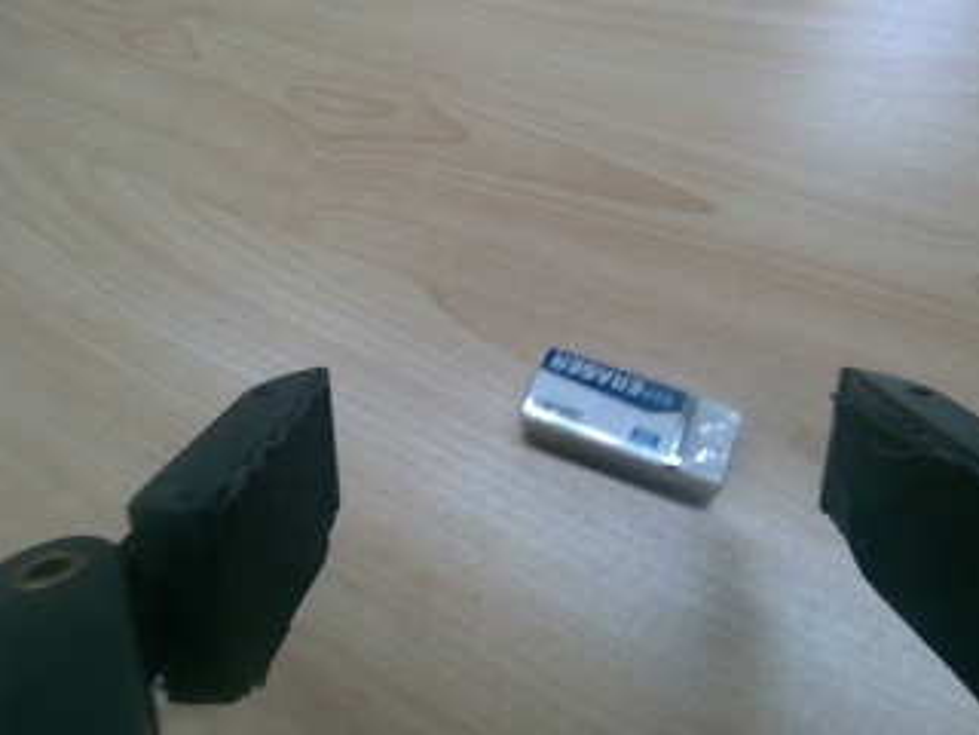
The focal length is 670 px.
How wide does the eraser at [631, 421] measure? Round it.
Roughly 2 centimetres.
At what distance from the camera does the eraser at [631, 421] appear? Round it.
Roughly 14 centimetres.
